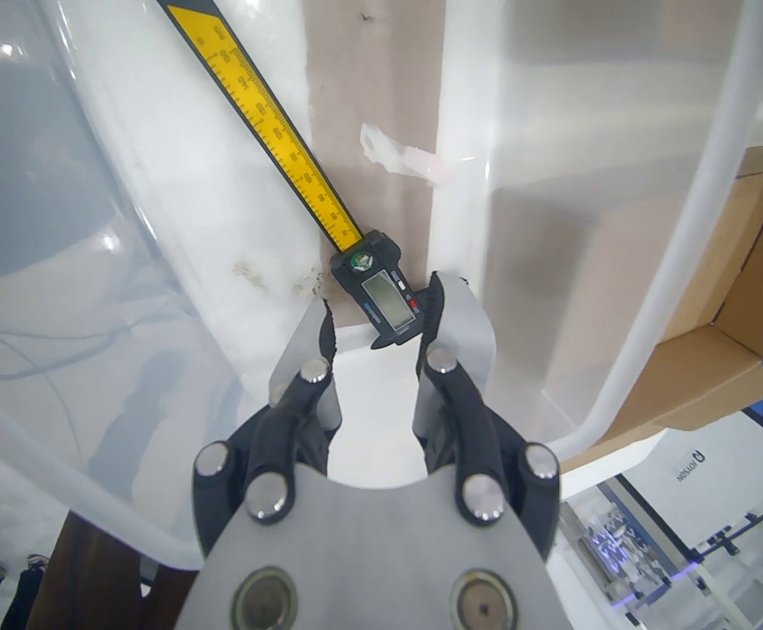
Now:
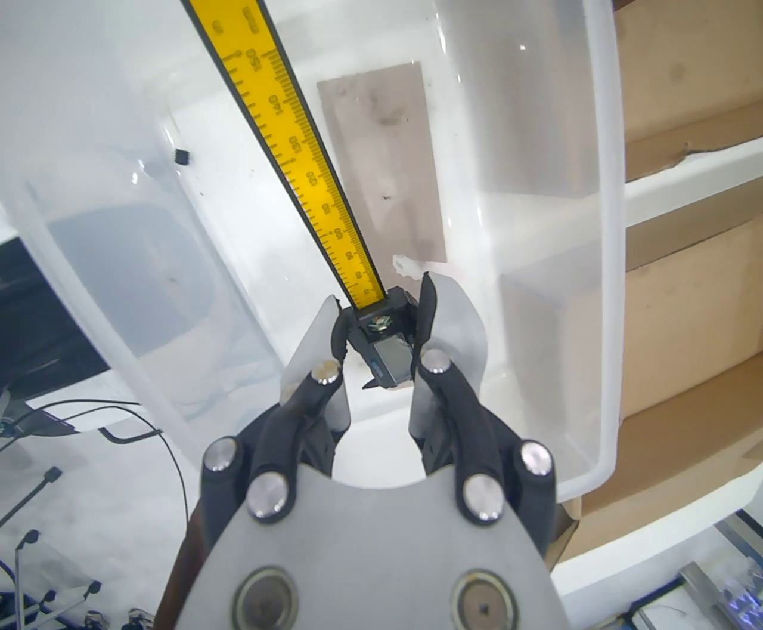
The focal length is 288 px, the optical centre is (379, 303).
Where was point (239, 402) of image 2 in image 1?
[80, 318]
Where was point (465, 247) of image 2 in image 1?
[461, 138]
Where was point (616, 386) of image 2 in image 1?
[644, 332]
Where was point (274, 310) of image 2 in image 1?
[164, 184]
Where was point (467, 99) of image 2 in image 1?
out of view
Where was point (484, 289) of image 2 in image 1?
[471, 207]
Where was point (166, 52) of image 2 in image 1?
out of view
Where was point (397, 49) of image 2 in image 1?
out of view
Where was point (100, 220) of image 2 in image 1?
out of view
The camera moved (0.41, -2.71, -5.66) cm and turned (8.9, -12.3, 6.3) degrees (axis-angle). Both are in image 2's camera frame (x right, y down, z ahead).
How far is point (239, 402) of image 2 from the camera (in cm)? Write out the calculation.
Same point in image 1: (80, 318)
Lens distortion: too large to triangulate
Depth by eye: about 16.0 cm
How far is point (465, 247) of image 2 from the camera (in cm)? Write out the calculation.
Same point in image 1: (461, 138)
Lens distortion: small
Corrected for the turn = (461, 138) rotated by (-8.9, 12.3, -6.3) degrees = (507, 172)
Shift in y = 172 - 247 = -75 px
Pixels from centre = 172 - 303 = -131 px
Depth = (focal length * move down - pixels from centre * move ahead) / shift = (288 * (-2.71) - (-131) * (-5.66)) / (-75) = (-780.48 - 741.46) / (-75) = -1521.94 / (-75) = 20.3 cm
